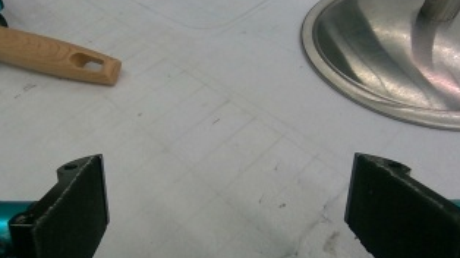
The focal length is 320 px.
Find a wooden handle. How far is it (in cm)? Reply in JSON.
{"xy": [37, 53], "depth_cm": 20.6}
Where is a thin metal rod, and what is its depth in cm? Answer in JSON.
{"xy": [444, 10], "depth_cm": 17.9}
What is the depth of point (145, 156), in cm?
16.5
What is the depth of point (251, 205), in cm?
14.3
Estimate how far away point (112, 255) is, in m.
0.135
